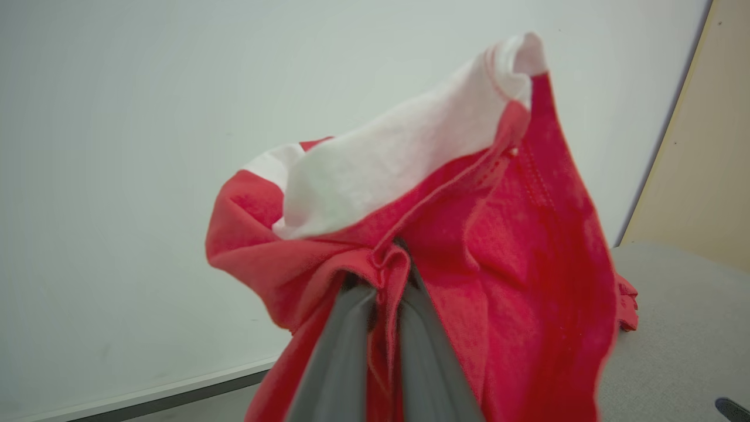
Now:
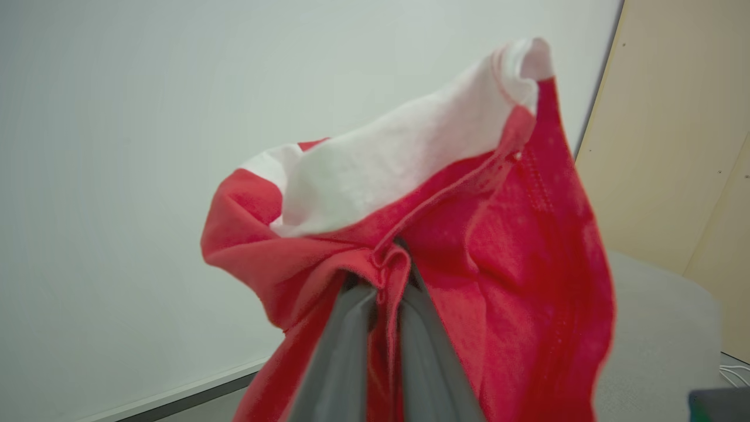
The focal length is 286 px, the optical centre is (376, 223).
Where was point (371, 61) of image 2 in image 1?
[444, 47]
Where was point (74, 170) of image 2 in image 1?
[178, 157]
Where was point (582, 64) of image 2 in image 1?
[670, 43]
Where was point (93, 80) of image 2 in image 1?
[195, 74]
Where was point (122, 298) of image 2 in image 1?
[212, 273]
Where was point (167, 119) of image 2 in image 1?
[256, 110]
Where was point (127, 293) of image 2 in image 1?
[216, 269]
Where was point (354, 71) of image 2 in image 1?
[426, 58]
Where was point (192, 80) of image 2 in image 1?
[278, 73]
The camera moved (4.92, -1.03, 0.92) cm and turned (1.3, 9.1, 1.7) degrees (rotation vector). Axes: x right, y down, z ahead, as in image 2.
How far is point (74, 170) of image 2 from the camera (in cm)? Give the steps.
Match in image 1: (178, 157)
Lens distortion: too large to triangulate
Estimated depth ~ 41.8 cm
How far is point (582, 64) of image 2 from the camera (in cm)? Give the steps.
Match in image 1: (670, 43)
Lens distortion: too large to triangulate
Estimated depth ~ 118.6 cm
